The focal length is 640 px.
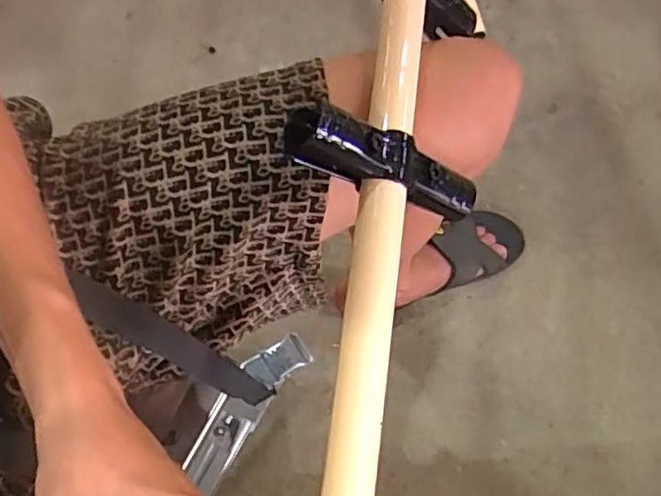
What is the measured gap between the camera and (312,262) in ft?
1.508

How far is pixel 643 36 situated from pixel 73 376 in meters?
1.063

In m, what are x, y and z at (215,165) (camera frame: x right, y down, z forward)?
(-0.072, -0.052, 0.398)

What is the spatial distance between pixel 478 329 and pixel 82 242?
1.990ft

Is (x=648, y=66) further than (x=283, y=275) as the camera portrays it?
Yes

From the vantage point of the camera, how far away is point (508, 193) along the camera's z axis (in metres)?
0.933

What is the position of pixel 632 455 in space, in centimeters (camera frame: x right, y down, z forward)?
(38.3, 26.4, 83.6)

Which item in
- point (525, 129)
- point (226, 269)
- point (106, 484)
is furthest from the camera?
point (525, 129)

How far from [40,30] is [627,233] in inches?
38.15

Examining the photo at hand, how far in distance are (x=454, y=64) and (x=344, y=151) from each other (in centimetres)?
11.8

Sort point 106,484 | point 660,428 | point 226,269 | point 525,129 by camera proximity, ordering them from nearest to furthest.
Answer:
point 106,484
point 226,269
point 660,428
point 525,129

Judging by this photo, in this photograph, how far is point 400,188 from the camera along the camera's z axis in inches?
14.69

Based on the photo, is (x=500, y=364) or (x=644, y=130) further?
(x=644, y=130)

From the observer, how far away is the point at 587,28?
3.447 feet

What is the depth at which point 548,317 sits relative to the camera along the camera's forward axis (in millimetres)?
884

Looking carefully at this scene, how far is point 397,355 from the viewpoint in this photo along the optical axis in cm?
86.5

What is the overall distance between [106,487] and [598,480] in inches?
28.33

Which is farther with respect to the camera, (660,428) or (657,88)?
(657,88)

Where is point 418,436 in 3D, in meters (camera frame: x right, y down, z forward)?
(0.113, 0.242, 0.833)

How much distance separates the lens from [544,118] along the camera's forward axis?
99.6 centimetres

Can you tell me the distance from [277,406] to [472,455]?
10.14 inches

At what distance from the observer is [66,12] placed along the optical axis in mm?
1046

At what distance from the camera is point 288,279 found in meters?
0.475
